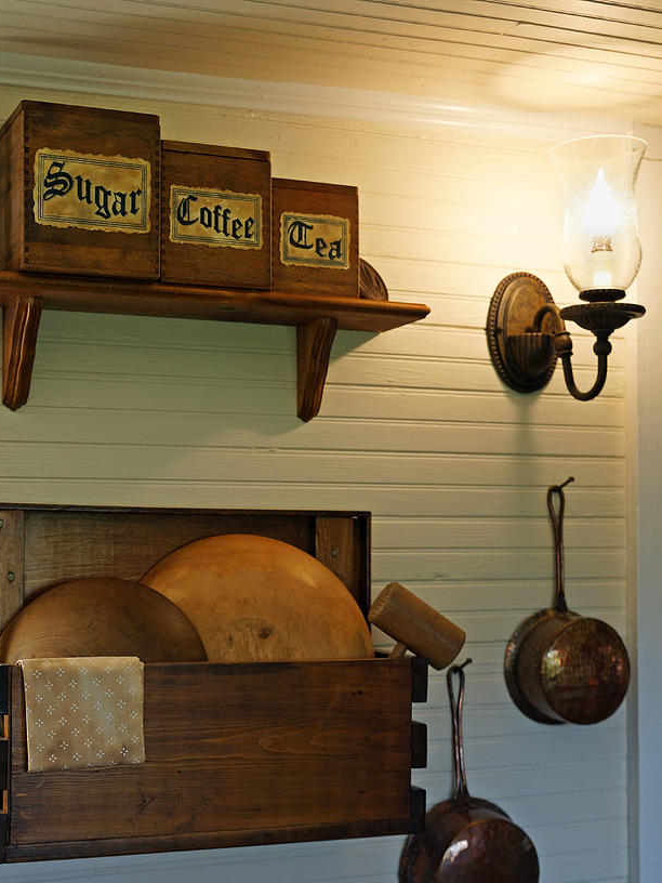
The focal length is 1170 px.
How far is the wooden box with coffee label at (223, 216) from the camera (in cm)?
188.0
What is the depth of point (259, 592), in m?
1.962
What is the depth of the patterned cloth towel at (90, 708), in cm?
165.9
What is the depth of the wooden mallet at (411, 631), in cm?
189.0
